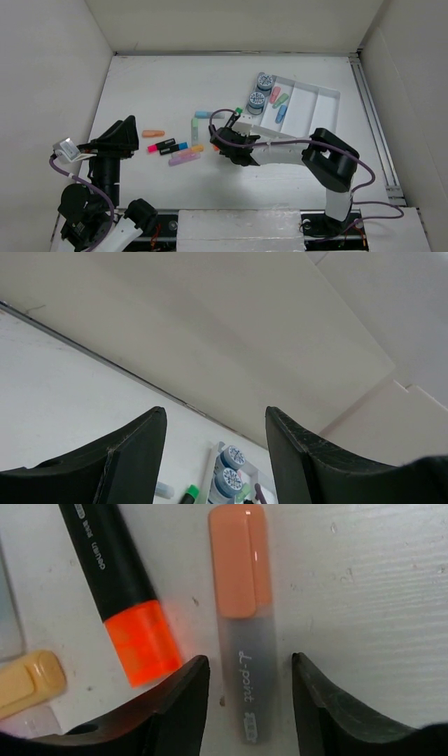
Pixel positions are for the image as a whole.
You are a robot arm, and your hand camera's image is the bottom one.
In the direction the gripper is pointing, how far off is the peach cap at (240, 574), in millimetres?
approx. 25mm
